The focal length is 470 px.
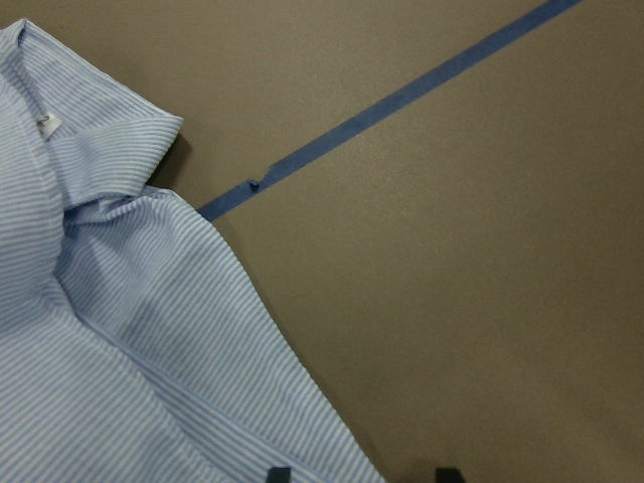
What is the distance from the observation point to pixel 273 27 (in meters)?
0.26

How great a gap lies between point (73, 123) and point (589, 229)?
25.3 centimetres

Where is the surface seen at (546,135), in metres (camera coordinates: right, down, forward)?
(0.095, -0.045, 0.198)

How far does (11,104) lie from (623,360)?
12.28 inches

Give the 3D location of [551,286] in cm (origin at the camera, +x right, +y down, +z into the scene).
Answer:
(8.5, 1.7, 17.3)

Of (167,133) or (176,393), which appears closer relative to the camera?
(176,393)

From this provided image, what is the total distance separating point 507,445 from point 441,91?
0.499 ft

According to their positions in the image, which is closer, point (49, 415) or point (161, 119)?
point (49, 415)

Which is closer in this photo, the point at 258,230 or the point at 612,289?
the point at 612,289

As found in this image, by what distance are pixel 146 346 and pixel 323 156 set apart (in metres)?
0.11

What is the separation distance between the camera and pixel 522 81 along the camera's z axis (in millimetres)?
211

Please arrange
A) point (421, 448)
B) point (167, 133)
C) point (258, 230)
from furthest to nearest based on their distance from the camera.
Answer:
point (167, 133)
point (258, 230)
point (421, 448)

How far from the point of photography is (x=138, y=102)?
0.25 metres

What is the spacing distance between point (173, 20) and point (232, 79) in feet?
0.23

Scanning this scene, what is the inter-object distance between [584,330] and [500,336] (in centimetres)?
2.8

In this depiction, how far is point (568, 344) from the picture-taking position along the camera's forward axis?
0.16 metres

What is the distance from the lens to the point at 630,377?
0.16 metres

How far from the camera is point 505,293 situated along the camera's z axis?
0.575ft

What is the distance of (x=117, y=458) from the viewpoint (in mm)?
167

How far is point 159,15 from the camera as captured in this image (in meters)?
0.28

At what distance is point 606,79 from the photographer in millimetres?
203

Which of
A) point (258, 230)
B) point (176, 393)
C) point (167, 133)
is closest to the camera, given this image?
point (176, 393)

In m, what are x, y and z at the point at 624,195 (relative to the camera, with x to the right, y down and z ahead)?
(0.118, -0.017, 0.181)
